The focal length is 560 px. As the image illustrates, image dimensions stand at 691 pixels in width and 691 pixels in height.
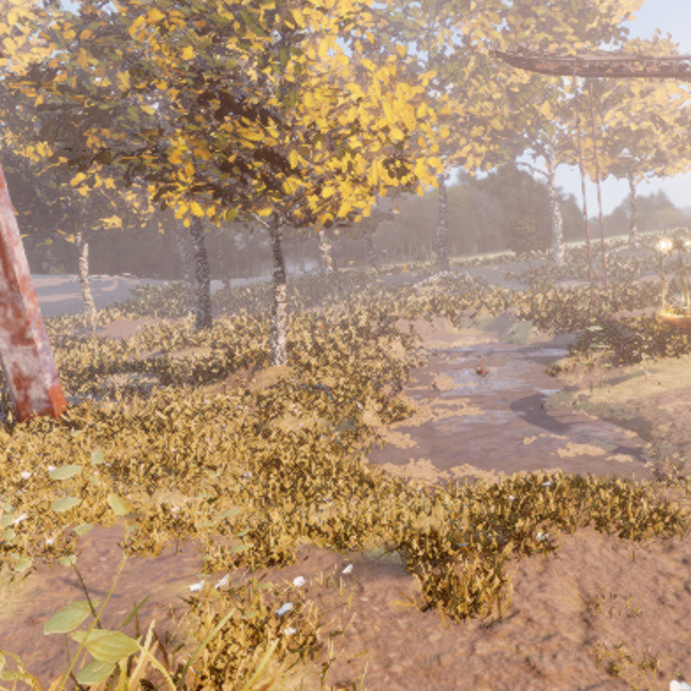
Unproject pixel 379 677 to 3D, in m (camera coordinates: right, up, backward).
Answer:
(0.37, -3.70, -6.91)

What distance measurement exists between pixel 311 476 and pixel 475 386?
1202 centimetres

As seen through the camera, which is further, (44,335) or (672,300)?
(672,300)

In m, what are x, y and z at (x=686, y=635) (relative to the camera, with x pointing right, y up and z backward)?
(4.10, -3.42, -7.39)

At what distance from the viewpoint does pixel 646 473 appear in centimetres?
1365

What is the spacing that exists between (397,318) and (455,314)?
465 centimetres

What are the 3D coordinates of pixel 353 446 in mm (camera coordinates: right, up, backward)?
(206, -2845, -17027)

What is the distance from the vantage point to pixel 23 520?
1093 cm

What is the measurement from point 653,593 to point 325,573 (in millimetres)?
4661

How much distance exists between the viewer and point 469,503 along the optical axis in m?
10.5

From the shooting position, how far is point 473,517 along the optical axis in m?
10.5

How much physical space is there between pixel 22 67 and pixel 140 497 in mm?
65490

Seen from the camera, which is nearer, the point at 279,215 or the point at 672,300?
the point at 279,215

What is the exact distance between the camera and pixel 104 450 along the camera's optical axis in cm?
1723

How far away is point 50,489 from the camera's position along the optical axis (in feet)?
46.0

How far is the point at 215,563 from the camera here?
31.2 feet

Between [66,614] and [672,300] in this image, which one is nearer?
[66,614]

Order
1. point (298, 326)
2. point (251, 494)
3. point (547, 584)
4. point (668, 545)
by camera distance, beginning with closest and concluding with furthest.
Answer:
1. point (547, 584)
2. point (668, 545)
3. point (251, 494)
4. point (298, 326)

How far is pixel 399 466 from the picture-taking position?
1538cm

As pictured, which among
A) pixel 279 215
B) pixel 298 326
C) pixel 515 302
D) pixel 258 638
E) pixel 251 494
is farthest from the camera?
pixel 515 302

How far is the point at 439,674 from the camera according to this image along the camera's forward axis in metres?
6.98

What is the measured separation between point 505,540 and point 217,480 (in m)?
7.76

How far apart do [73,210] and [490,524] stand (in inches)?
2009
